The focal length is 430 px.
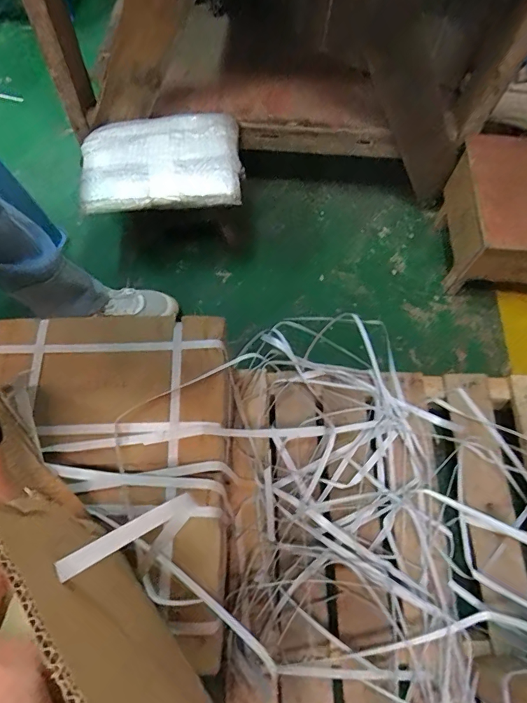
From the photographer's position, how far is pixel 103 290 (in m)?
0.857

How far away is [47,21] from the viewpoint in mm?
759

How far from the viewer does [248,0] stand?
43.74 inches

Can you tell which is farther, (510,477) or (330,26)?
(330,26)

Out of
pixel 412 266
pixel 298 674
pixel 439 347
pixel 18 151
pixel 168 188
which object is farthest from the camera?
pixel 18 151

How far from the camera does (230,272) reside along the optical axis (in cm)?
100.3

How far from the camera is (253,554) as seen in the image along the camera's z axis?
66.3 cm

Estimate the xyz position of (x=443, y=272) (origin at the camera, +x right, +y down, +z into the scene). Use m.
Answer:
(0.428, -0.187, 1.023)

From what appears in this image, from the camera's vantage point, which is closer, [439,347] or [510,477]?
[510,477]

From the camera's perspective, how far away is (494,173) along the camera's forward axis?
883 mm

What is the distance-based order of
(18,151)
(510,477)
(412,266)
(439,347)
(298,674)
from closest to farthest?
1. (298,674)
2. (510,477)
3. (439,347)
4. (412,266)
5. (18,151)

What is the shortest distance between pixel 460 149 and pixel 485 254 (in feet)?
0.724

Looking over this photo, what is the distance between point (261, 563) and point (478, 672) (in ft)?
1.069

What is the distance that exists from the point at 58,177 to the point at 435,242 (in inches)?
49.17

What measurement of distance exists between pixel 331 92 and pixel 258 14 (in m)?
0.331

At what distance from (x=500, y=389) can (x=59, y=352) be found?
0.751m

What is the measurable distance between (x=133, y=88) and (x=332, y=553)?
903 millimetres

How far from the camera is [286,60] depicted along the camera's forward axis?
110.4 centimetres

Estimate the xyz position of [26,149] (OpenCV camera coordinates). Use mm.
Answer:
(-799, -681, 1449)

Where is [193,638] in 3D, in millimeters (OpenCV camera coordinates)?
(-75, 307, 461)

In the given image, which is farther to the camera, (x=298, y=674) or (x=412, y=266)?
(x=412, y=266)

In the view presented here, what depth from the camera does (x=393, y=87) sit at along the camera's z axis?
2.794 ft

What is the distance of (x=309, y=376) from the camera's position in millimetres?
774
